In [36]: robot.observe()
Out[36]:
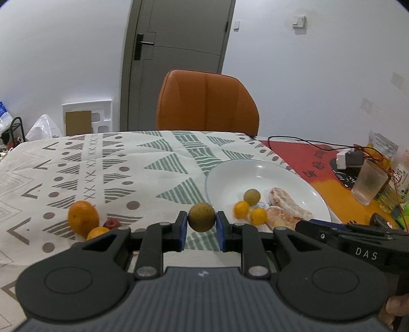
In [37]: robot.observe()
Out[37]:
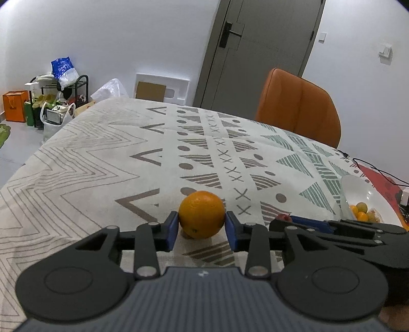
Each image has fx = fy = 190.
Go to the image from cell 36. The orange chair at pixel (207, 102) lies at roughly 78.6 centimetres from the camera.
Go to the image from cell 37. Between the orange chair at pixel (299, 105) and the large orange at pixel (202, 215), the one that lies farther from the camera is the orange chair.
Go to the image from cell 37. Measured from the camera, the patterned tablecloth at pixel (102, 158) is 22.2 centimetres away.
